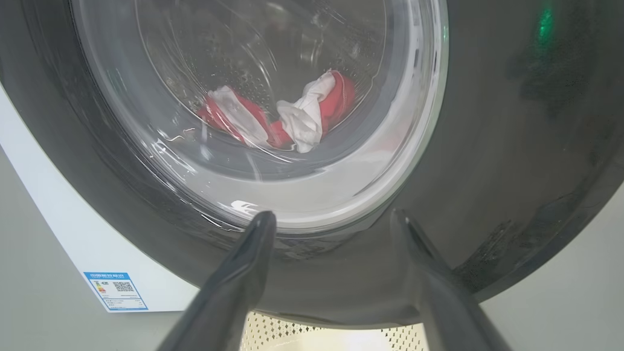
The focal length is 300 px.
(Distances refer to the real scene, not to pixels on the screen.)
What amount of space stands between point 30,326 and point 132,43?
1.868ft

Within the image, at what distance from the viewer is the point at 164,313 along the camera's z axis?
0.56 metres

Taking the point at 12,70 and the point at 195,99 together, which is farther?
the point at 195,99

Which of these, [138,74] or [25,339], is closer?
[138,74]

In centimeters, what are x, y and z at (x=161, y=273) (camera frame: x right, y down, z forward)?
(-24.1, 15.8, 48.1)

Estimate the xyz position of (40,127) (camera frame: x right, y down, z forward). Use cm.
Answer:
(-26.2, -4.6, 28.5)

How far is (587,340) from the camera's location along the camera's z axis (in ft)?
1.67

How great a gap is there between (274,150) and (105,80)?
0.21m

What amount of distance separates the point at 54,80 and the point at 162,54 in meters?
0.12

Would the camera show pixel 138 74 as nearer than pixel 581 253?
Yes

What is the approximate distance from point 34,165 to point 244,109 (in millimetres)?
260

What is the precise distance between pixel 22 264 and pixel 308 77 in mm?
746

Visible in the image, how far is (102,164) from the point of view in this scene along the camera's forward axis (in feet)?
1.05

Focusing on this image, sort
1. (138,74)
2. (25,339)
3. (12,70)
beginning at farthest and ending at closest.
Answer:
1. (25,339)
2. (138,74)
3. (12,70)

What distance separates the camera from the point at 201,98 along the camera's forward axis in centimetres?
40.9

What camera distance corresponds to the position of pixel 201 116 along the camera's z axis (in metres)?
0.42

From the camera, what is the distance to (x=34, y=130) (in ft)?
0.94

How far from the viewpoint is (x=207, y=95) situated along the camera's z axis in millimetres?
412

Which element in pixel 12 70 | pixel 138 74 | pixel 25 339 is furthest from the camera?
pixel 25 339

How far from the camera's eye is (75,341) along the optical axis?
0.52 meters

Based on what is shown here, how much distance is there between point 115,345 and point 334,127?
53.3 cm

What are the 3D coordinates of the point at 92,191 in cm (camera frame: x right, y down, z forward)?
(-23.5, 1.8, 32.1)

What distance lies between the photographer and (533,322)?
1.780 ft
